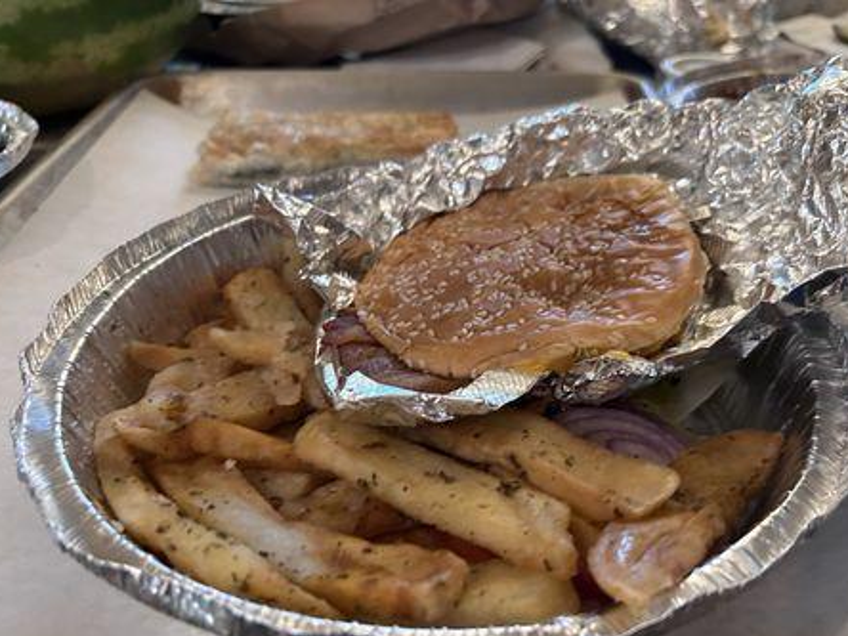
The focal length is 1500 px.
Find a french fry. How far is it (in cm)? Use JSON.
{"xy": [319, 547], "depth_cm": 38.8}
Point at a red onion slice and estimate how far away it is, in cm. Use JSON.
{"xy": [623, 432], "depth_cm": 43.2}
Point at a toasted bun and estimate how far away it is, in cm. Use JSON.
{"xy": [535, 275], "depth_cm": 45.9}
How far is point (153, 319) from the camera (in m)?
0.49
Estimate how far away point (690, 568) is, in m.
0.38
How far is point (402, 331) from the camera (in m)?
0.45
